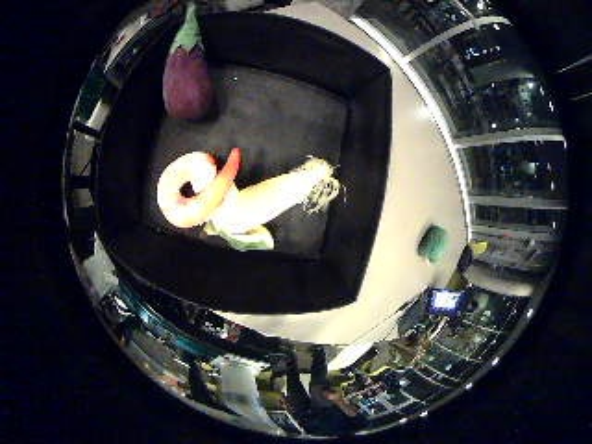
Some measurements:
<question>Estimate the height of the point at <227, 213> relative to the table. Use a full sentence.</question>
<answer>Relative to the table, the height of the point at <227, 213> is 51 millimetres.</answer>
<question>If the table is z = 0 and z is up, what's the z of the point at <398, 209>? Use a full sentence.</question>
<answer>Measured up from the table, the point at <398, 209> is at 0 millimetres.</answer>
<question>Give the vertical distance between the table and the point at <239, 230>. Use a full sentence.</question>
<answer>Measured up from the table, the point at <239, 230> is at 50 millimetres.</answer>
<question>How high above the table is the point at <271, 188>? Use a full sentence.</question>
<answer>The point at <271, 188> is 50 millimetres above the table.</answer>
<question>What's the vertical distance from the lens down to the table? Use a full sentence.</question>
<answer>The camera is 250 millimetres above the table.</answer>
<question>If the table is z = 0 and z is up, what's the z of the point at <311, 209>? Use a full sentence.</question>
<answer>The point at <311, 209> is 0 millimetres above the table.</answer>
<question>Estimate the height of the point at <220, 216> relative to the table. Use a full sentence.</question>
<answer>The point at <220, 216> is 52 millimetres above the table.</answer>
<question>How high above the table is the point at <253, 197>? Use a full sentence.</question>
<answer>Measured up from the table, the point at <253, 197> is at 49 millimetres.</answer>
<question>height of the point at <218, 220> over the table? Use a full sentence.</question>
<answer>Relative to the table, the height of the point at <218, 220> is 52 millimetres.</answer>
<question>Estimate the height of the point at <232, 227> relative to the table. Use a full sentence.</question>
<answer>Relative to the table, the height of the point at <232, 227> is 52 millimetres.</answer>
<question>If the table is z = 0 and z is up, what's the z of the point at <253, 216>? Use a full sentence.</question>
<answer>Relative to the table, the height of the point at <253, 216> is 53 millimetres.</answer>
